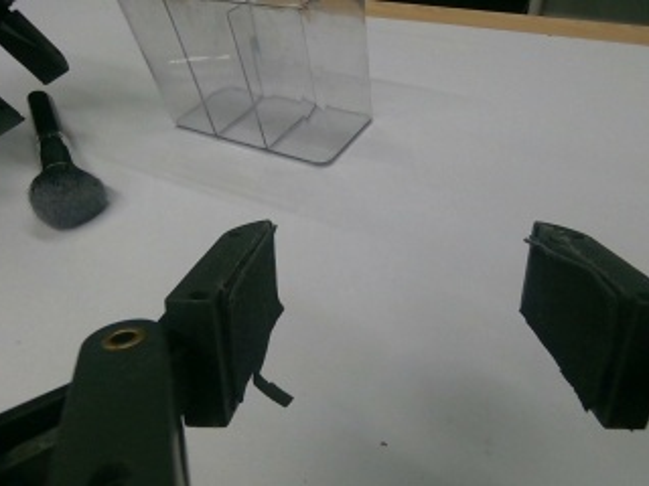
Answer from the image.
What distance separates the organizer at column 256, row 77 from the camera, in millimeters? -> about 229 mm
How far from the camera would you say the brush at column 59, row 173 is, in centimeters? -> about 24.5 cm
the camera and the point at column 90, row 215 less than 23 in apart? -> yes
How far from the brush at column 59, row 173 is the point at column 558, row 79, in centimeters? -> about 31.3 cm
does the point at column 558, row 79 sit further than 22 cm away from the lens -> yes
